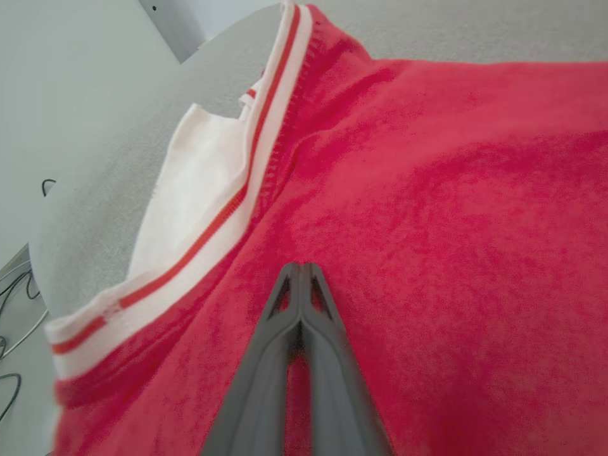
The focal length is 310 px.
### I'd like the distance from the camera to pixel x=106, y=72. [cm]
about 95.0 cm

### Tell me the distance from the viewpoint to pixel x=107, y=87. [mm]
about 958 mm

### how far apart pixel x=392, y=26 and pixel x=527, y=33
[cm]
about 11.3 cm

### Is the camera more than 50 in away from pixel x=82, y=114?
no

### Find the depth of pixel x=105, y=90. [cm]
about 95.7 cm

